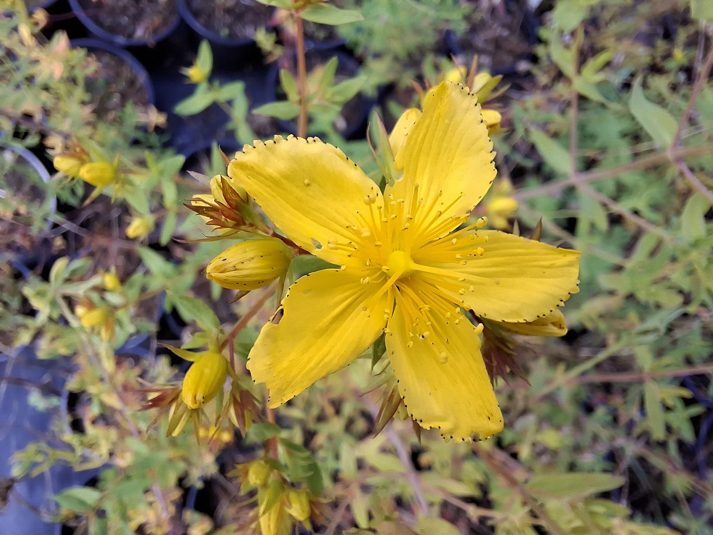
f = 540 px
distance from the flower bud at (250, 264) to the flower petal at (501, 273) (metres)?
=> 0.020 m.
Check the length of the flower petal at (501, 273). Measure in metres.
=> 0.013 m.
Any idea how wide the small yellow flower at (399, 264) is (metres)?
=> 0.024 m.
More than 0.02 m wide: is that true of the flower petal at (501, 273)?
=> No.
